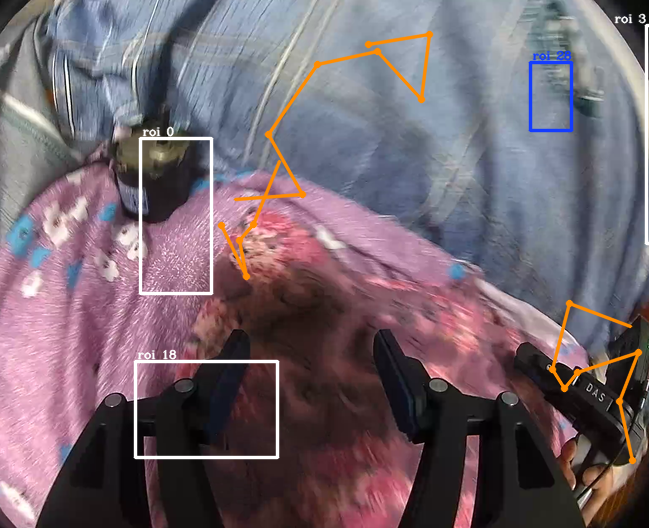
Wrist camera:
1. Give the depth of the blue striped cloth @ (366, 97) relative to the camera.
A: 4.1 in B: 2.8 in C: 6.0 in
C: 6.0 in
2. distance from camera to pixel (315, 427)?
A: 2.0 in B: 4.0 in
B: 4.0 in
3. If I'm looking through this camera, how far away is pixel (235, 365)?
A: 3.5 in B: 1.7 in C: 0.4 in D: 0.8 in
A: 3.5 in
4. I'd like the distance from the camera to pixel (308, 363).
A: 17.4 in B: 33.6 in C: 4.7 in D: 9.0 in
C: 4.7 in
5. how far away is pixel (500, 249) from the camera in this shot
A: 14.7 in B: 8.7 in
B: 8.7 in
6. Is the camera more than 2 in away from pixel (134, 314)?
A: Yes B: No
A: Yes
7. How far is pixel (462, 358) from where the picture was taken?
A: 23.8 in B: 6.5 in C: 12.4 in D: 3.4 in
B: 6.5 in
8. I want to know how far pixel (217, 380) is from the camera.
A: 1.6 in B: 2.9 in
B: 2.9 in
